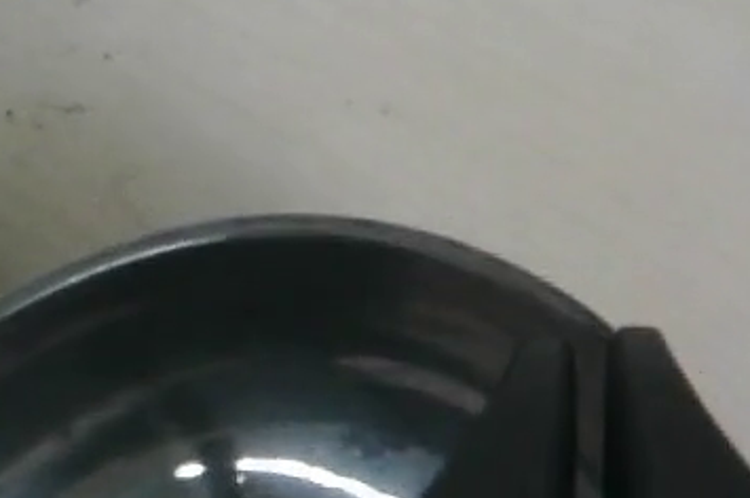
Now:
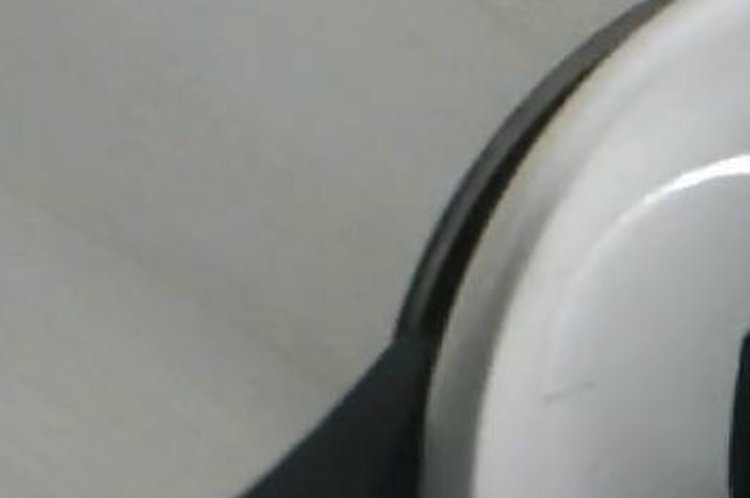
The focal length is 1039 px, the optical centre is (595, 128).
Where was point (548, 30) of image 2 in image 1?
hidden
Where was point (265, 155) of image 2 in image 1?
out of view
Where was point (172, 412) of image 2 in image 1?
out of view
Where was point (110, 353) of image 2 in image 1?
out of view
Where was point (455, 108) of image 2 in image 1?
hidden
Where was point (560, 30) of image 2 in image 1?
hidden
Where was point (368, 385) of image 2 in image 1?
on the gripper
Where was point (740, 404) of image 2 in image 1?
on the gripper
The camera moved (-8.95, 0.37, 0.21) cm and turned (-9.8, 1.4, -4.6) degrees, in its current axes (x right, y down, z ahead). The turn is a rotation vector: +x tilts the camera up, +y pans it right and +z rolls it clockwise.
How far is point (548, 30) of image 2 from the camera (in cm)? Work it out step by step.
In image 1: hidden, so can't triangulate
Depth by eye ≈ 21.7 cm
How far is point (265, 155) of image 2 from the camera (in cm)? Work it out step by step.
In image 1: out of view, so can't triangulate
Depth by eye ≈ 21.3 cm
